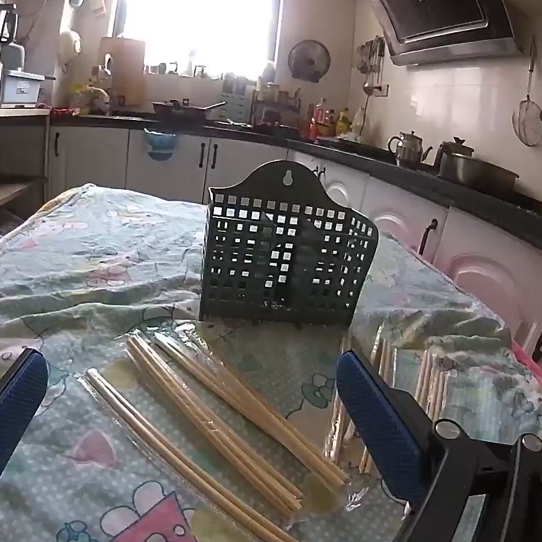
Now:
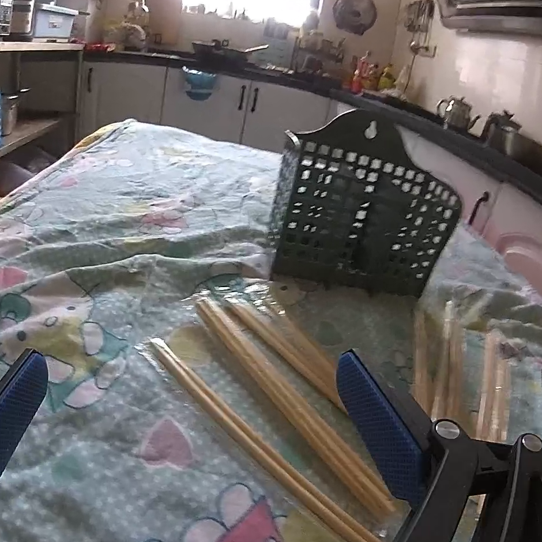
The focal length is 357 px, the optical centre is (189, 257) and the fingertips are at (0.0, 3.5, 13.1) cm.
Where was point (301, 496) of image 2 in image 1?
[210, 494]
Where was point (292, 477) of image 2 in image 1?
[202, 478]
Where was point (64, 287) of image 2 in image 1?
[20, 330]
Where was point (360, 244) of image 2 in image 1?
[286, 283]
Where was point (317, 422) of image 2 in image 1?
[229, 434]
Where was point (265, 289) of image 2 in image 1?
[192, 328]
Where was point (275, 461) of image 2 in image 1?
[187, 465]
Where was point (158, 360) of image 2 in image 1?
[92, 385]
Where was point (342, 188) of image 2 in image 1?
[256, 235]
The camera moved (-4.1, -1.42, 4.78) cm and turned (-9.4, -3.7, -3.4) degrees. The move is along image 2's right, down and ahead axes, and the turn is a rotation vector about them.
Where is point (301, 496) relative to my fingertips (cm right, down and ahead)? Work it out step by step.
Match in image 1: (210, 494)
Lens distortion: too large to triangulate
Estimated depth ~ 14.5 cm
Right of the camera ~ 5.7 cm
Down from the camera ~ 12.1 cm
Offset = (right, down, depth) - fingertips = (5.7, 12.1, 14.5) - (0.0, 3.5, 13.1) = (5.7, 8.6, 1.4) cm
Between the fingers? no
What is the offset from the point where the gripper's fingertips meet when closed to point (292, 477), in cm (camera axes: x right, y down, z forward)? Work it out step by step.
Match in image 1: (202, 478)
Lens distortion: too large to triangulate
Estimated depth ~ 15.6 cm
Right of the camera ~ 5.4 cm
Down from the camera ~ 11.5 cm
Offset = (right, down, depth) - fingertips = (5.4, 11.5, 15.6) - (0.0, 3.5, 13.1) = (5.4, 8.0, 2.5) cm
Between the fingers? no
